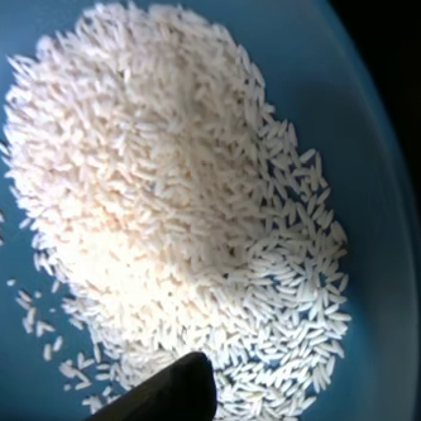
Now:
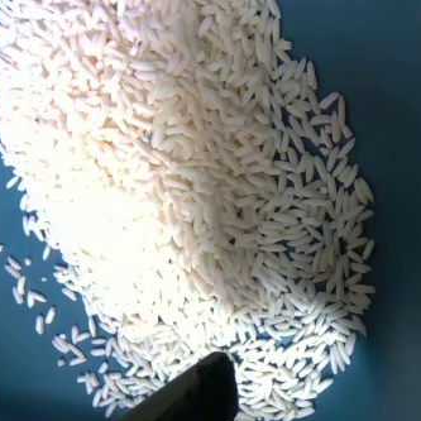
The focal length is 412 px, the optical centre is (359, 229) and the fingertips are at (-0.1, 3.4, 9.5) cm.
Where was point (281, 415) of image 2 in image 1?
out of view
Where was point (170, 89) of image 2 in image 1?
[170, 145]
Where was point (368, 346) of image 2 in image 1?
[344, 365]
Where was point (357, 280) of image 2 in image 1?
[335, 309]
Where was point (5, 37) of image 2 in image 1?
[23, 97]
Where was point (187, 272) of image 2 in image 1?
[185, 303]
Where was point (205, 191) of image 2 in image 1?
[201, 233]
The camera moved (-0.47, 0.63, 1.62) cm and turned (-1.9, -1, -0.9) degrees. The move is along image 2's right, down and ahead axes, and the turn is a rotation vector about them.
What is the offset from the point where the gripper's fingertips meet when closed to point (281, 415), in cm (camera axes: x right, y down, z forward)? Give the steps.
Same point in image 1: out of view, so can't triangulate
Depth by eye ~ 11.9 cm
Right of the camera = (x - centre x) * depth / focal length = (281 - 359) * 11.9 / 412 = -2.3 cm
Down from the camera = (y - centre y) * depth / focal length = (415 - 229) * 11.9 / 412 = 5.4 cm
Offset = (right, down, depth) - fingertips = (-2.3, 5.4, 11.9) - (-0.1, 3.4, 9.5) = (-2.2, 2.0, 2.4) cm
Between the fingers? no
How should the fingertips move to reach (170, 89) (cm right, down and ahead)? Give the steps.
Same point in image 1: (170, 145)
Lens distortion: small
Corrected for the turn = (170, 145) rotated by (1.9, 1, 0.9) degrees = (179, 128)
Parallax in y = 128 - 89 = 39 px
Pixels from centre = 128 - 229 = -101 px
Depth = (focal length * move down - pixels from centre * move ahead) / parallax = (412 * 0.63 - (-101) * 1.62) / 39 = (259.56 - (-163.62)) / 39 = 423.18 / 39 = 10.9 cm
Right of the camera = (x - centre x) * depth / focal length = (170 - 359) * 10.9 / 412 = -5.0 cm
Down from the camera = (y - centre y) * depth / focal length = (89 - 229) * 10.9 / 412 = -3.7 cm
Offset = (right, down, depth) - fingertips = (-5.0, -3.7, 10.9) - (-0.1, 3.4, 9.5) = (-4.9, -7.1, 1.4) cm
Between the fingers? no
